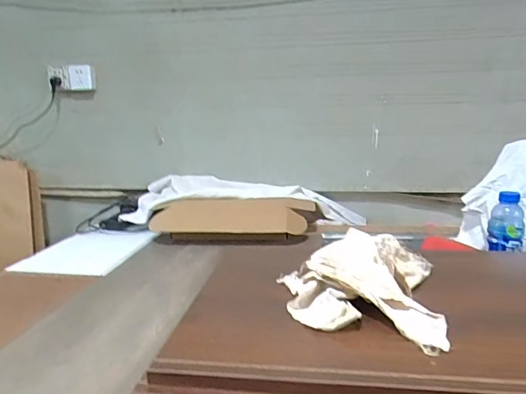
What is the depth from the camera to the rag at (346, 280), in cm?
53.5
